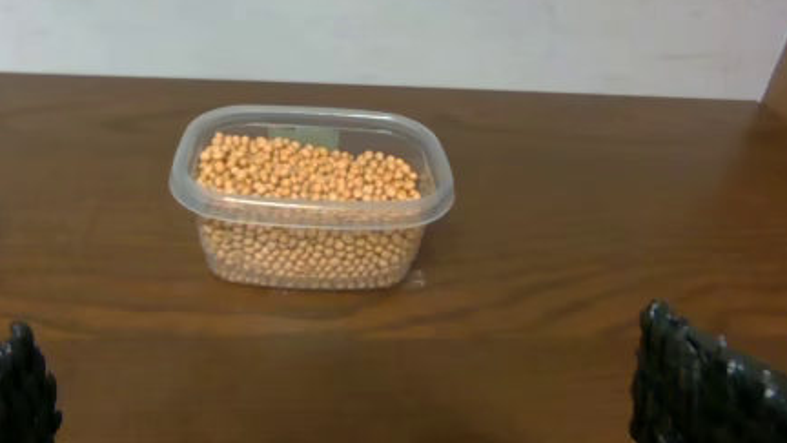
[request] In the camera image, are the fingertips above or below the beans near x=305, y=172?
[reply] below
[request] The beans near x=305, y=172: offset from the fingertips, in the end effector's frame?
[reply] left 1.6 centimeters / down 8.0 centimeters / forward 25.6 centimeters
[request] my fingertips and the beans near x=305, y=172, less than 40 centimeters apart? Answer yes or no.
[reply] yes
